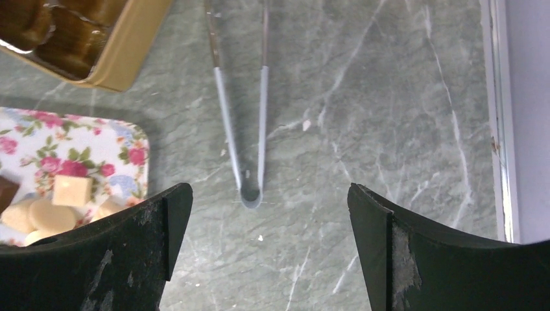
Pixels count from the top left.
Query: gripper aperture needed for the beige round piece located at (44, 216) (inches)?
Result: about 0.9 inches
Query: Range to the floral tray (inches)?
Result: about 10.1 inches
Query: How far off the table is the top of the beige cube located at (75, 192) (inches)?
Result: about 0.8 inches
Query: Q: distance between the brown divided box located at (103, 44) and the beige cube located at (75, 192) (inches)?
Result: about 5.2 inches
